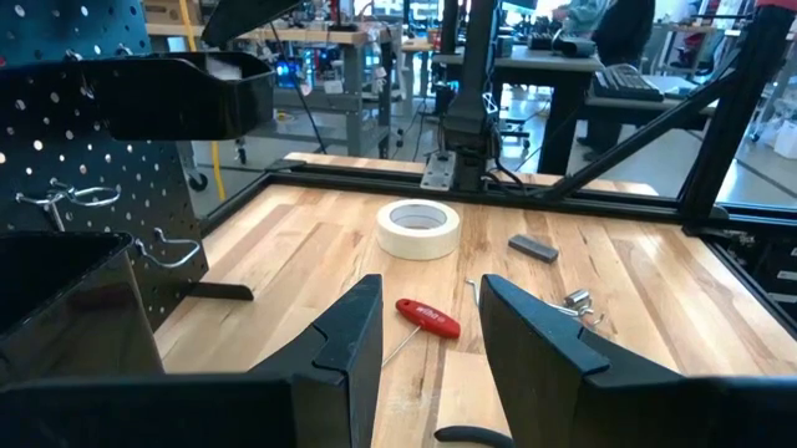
Estimate the left/right move needed to align the gripper with the small black bin located at (x=76, y=331). [centimetres] Answer in JSON. Positive means left.
Answer:
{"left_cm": 15.9}
How far past the fingertips, in the pointing direction, is the small black bin located at (x=76, y=331)? [centimetres] Answer in JSON.
Answer:
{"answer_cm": 5.8}
How far is the white tape roll beyond where the jaws currently end, along the gripper axis? [centimetres] Answer in JSON.
Answer:
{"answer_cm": 39.7}
Report the distance the red screwdriver lies ahead of the fingertips along the gripper's heading. [centimetres] Answer in JSON.
Answer:
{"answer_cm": 27.4}
